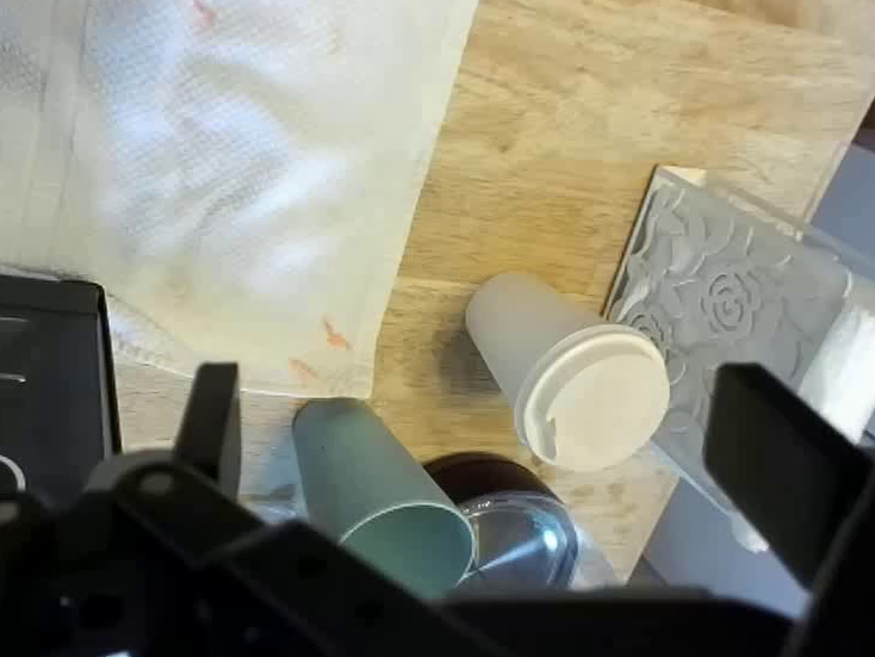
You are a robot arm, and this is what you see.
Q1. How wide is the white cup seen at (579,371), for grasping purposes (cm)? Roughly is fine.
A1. Just about 8 cm.

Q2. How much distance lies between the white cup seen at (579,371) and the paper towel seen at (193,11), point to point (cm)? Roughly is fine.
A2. That's roughly 27 cm.

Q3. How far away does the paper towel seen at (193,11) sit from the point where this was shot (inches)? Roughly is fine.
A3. 17 in.

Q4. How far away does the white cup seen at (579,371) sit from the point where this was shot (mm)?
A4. 459 mm, roughly.

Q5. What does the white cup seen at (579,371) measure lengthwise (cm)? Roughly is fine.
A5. Best guess, 12 cm.

